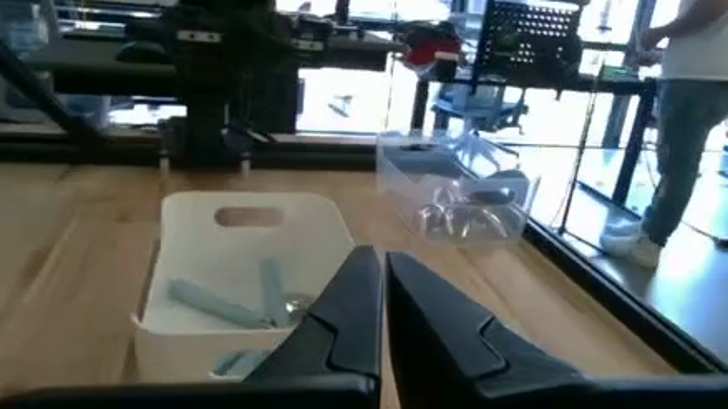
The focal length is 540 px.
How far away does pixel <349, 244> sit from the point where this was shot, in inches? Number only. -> 15.6
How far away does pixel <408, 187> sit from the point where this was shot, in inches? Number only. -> 23.7
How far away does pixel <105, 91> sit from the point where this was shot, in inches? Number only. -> 40.4
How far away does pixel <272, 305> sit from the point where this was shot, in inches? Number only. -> 16.8
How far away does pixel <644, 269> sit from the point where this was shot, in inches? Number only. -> 102.1
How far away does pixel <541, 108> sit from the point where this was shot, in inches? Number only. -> 144.4
